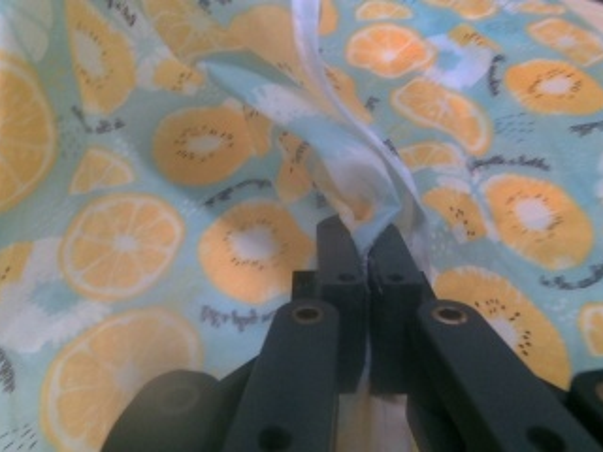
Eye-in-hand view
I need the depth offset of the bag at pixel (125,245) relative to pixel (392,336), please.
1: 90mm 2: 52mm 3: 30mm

1

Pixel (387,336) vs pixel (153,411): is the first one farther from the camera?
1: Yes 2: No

1

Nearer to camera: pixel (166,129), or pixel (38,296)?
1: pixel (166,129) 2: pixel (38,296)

2

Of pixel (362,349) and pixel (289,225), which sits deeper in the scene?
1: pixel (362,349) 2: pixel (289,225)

2

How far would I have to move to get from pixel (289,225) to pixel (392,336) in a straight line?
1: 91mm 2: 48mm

1

